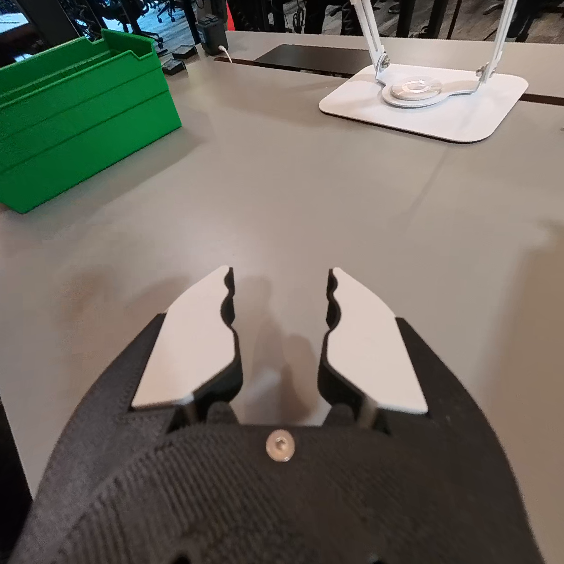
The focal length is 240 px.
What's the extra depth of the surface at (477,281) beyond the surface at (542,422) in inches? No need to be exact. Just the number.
2

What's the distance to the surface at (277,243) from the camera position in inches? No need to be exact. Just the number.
9

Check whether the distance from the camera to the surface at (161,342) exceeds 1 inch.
yes

